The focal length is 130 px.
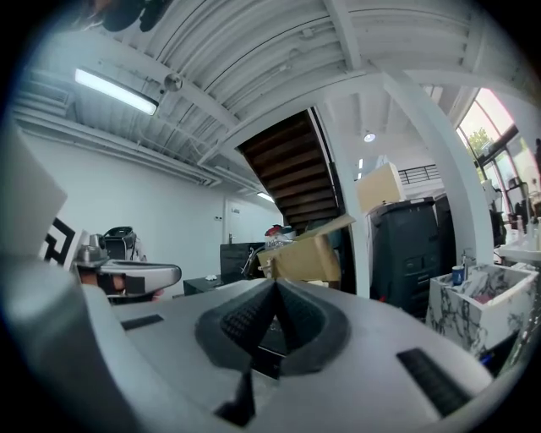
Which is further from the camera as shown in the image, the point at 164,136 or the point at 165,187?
the point at 165,187

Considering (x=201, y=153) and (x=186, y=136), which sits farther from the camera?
(x=201, y=153)

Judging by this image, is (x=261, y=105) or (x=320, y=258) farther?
(x=261, y=105)

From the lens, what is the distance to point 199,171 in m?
2.29

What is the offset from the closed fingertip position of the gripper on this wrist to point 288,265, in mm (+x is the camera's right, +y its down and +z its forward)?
(115, 320, 791)

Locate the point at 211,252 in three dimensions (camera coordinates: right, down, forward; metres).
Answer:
(-1.422, 0.851, 2.689)

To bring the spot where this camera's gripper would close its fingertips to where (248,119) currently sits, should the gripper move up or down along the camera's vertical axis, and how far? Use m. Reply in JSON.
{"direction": "up", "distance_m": 1.321}

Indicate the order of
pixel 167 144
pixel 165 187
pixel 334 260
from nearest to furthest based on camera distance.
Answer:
pixel 334 260 → pixel 167 144 → pixel 165 187

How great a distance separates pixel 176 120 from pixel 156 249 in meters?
2.17

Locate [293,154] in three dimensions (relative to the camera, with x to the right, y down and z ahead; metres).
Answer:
(0.337, -1.042, 2.049)

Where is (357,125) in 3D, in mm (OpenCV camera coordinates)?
(3014, -3255, 3584)

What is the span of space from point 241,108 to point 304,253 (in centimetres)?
199.5

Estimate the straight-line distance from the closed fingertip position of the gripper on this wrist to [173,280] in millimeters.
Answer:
126

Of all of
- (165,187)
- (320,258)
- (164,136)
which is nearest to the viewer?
(320,258)

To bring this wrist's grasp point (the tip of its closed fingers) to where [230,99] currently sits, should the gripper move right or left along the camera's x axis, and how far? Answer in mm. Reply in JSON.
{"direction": "left", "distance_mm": 577}

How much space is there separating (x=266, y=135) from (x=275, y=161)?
18.98 inches

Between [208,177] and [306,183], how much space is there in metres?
2.05

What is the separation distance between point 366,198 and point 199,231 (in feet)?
11.25

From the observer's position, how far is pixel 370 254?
1059 mm

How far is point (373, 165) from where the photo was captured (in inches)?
219.80

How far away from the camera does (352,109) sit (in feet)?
9.68

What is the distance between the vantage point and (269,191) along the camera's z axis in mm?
2664

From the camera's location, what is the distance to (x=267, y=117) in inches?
56.88

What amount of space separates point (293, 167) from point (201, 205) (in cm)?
218.4

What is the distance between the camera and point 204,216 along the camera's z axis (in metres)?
2.72

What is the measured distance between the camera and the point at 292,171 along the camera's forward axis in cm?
229.9

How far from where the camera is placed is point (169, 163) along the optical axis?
6.121 ft
